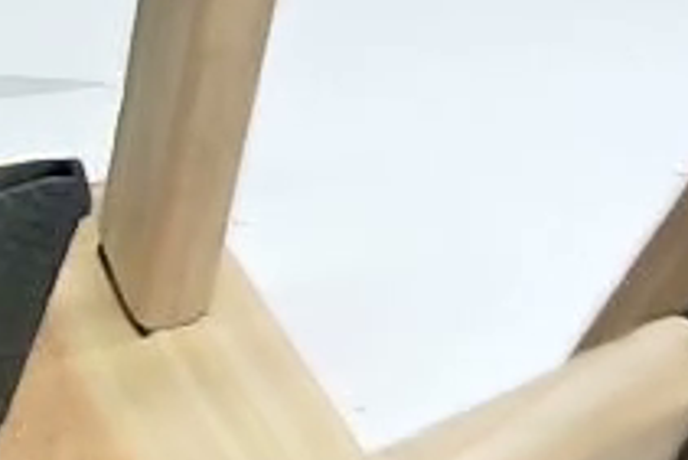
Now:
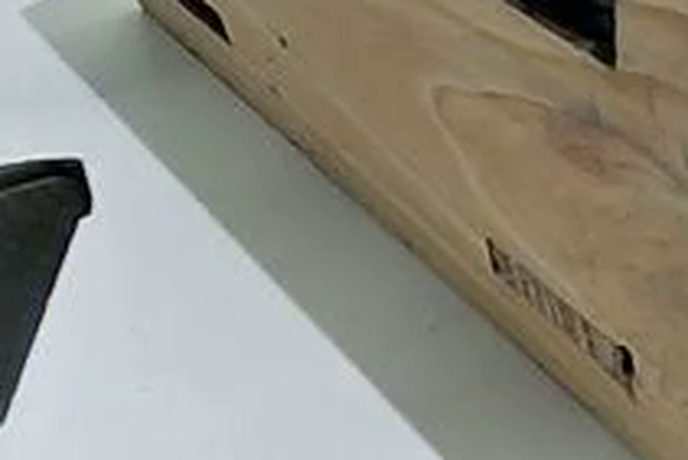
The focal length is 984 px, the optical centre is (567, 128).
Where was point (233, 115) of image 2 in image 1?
out of view
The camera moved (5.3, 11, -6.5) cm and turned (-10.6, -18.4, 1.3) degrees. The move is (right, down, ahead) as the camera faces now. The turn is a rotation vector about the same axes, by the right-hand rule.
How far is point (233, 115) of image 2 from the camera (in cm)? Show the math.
Same point in image 1: out of view, so can't triangulate
Estimated depth ≈ 26.0 cm
